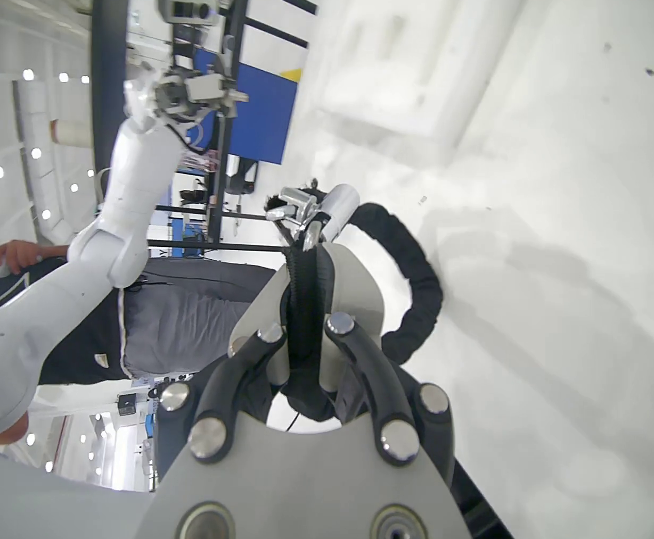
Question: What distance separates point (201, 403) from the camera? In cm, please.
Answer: Point (201, 403) sits about 6.4 centimeters away.

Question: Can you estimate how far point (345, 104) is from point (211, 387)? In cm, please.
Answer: roughly 43.0 centimeters

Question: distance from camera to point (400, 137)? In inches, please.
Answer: Approximately 13.2 inches.

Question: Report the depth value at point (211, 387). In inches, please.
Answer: Roughly 2.6 inches from the viewpoint.

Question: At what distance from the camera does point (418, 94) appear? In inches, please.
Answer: About 10.6 inches from the camera.

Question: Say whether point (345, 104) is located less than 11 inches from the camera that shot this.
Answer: No.

